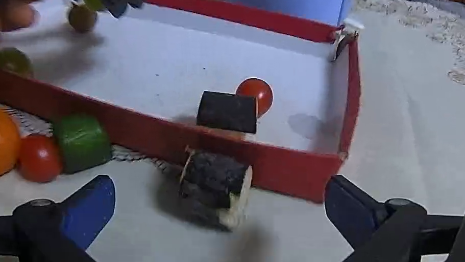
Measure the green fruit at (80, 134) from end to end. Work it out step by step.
Physical span ≈ 3.0 cm
Edges: (75, 114), (89, 167)
Span in the image = sqrt((89 - 75)^2 + (167 - 114)^2) = 55 px
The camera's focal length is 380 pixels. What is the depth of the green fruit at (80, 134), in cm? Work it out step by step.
Depth = focal length * physical span / span in the image = 380 * 3.0 / 55 = 20.7 cm
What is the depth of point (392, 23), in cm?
49.5
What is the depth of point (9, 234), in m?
0.08
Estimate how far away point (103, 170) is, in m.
0.21
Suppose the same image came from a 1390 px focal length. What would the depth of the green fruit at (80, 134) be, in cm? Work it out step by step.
Depth = focal length * physical span / span in the image = 1390 * 3.0 / 55 = 75.8 cm
